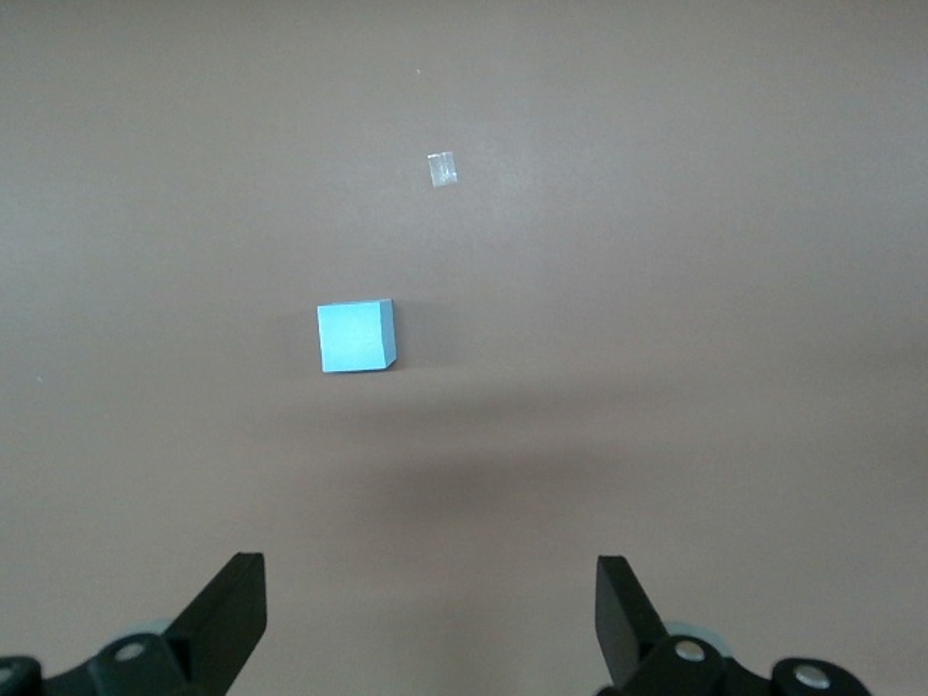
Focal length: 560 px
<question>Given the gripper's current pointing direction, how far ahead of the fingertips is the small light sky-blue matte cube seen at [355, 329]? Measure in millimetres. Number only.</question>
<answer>343</answer>
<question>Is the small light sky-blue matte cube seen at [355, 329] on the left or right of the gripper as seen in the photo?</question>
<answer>left</answer>
